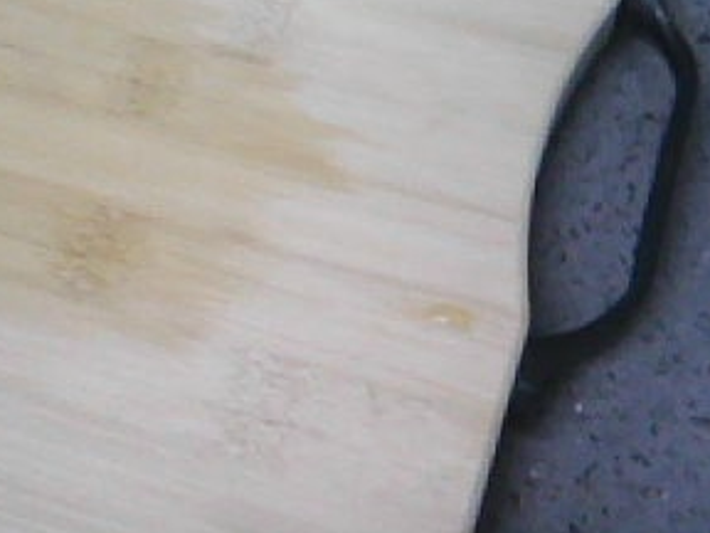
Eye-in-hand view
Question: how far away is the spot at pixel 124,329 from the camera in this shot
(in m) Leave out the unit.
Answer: 0.225

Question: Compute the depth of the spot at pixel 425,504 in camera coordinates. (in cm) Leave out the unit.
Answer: 20.9

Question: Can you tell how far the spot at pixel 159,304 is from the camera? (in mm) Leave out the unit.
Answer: 226

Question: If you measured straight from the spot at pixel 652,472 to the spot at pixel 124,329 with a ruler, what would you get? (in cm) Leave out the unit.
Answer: 10.2

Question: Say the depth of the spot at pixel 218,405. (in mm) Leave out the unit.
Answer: 218

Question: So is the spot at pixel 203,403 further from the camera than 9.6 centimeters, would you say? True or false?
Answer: true

